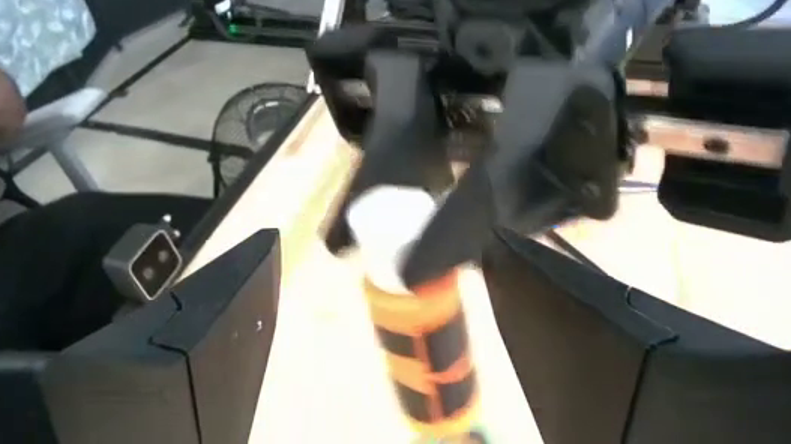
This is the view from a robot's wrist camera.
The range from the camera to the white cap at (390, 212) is 14.9 cm.
